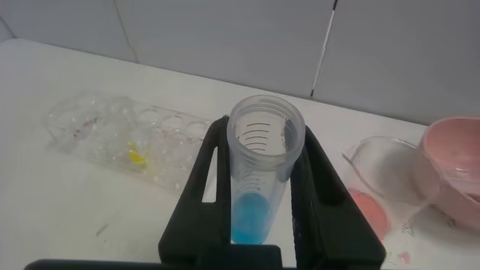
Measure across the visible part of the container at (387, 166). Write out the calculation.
Real size ≈ 12.6 cm
Edges: (365, 138), (415, 213)
Size in pixels = √((415 - 365)² + (213 - 138)²) = 90 px
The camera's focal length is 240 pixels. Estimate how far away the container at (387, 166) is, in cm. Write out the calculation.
Depth = focal length · real size / size in pixels = 240 · 12.6 / 90 = 33.6 cm
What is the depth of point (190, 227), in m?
0.072
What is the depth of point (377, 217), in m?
0.302
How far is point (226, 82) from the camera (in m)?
0.505
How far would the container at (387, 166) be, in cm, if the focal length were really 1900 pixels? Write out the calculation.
Depth = focal length · real size / size in pixels = 1900 · 12.6 / 90 = 266.0 cm
